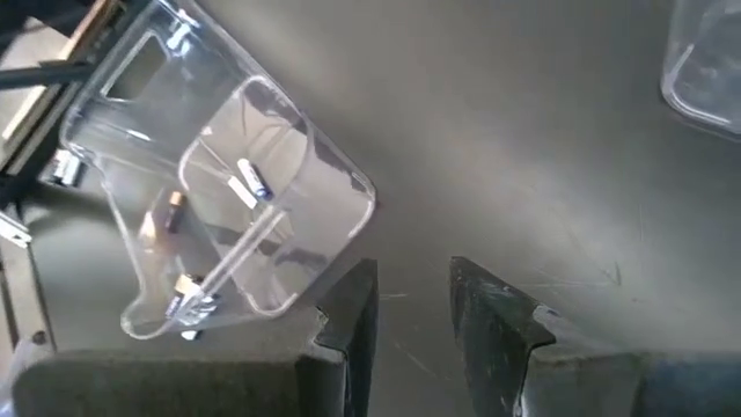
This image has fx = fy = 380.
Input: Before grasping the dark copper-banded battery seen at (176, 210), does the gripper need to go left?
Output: yes
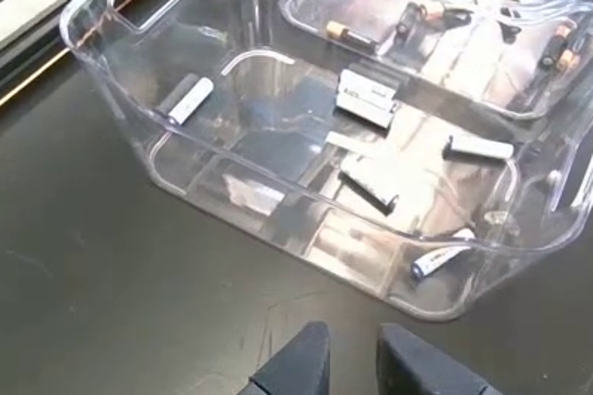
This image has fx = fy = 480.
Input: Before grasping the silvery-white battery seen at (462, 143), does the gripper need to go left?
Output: no
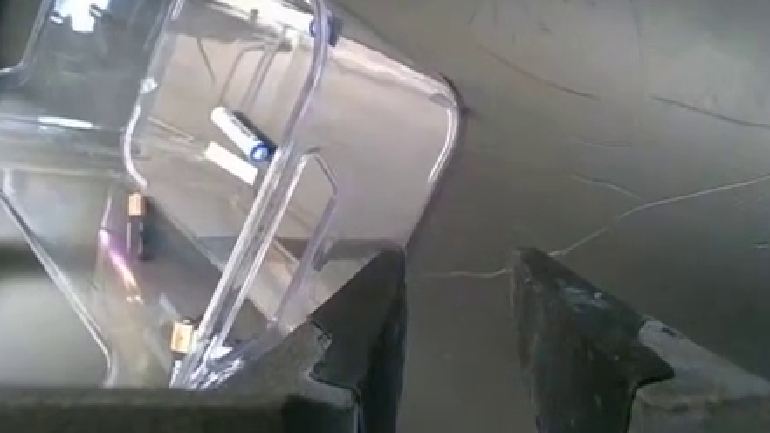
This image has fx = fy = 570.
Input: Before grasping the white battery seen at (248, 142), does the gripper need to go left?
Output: yes
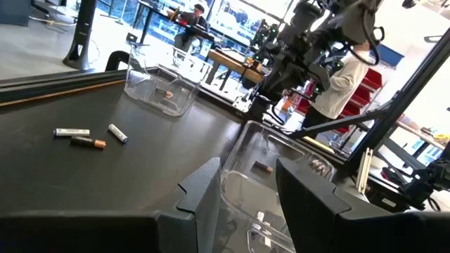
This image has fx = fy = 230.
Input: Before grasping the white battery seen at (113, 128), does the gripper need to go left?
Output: yes
